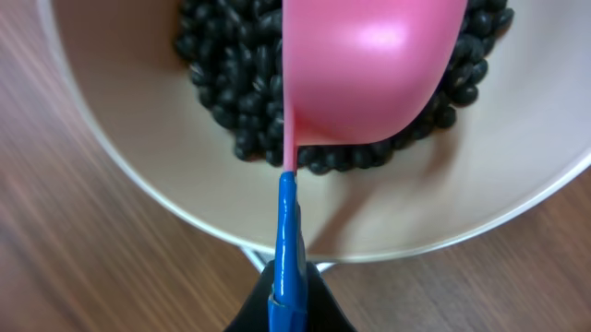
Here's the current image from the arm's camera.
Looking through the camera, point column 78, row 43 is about 9.3 centimetres away.
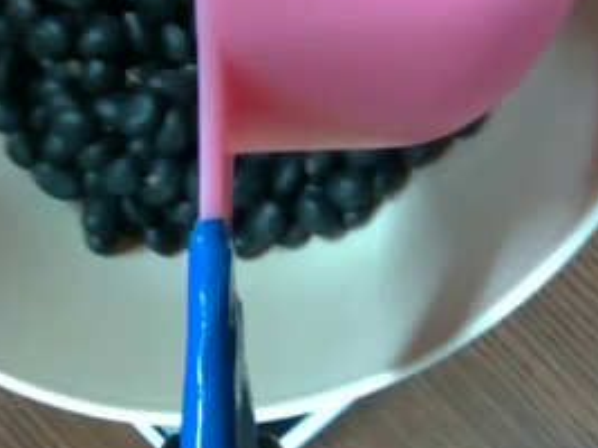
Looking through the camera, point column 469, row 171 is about 15.2 centimetres away.
